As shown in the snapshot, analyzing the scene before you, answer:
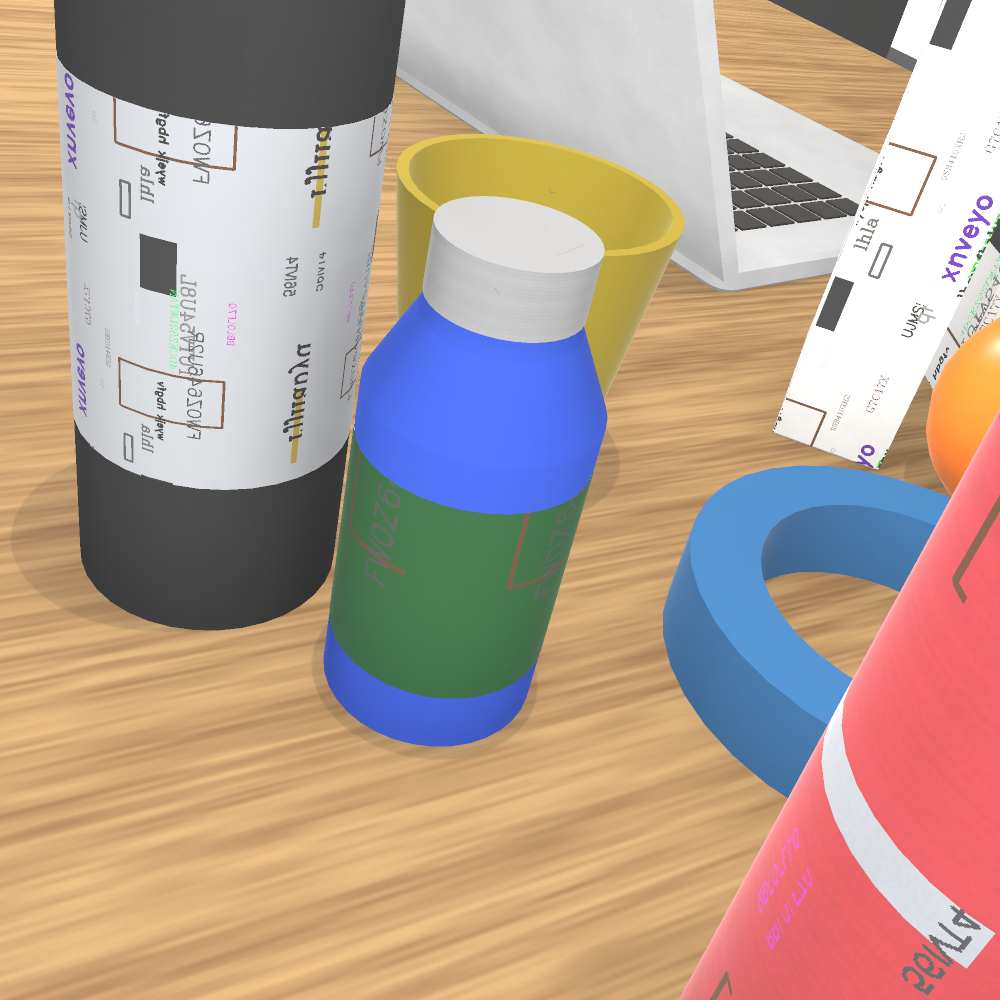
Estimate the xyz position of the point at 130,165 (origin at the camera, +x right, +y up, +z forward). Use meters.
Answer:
(-0.062, 0.056, 0.185)

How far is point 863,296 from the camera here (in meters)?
0.332

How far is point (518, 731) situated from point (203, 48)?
14.8 centimetres

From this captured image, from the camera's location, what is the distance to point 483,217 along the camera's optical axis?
19.1cm

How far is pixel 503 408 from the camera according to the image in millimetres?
188

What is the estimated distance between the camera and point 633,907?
21.1 cm

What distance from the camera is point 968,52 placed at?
0.290 m

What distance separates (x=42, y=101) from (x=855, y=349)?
0.359m

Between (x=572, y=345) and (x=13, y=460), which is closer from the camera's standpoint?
(x=572, y=345)

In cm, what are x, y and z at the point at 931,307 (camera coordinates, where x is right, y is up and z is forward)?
(12.8, 5.7, 32.7)

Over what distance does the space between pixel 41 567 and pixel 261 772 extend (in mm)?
77

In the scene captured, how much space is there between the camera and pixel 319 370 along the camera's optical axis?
0.219m

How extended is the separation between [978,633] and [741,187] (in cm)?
44.4

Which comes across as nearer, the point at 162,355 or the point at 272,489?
the point at 162,355

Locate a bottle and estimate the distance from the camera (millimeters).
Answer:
(467, 476), 191 millimeters

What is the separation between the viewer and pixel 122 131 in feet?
0.598

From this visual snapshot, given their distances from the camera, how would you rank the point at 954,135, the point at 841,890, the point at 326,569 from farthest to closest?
1. the point at 954,135
2. the point at 326,569
3. the point at 841,890

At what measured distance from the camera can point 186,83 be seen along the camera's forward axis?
6.90 inches
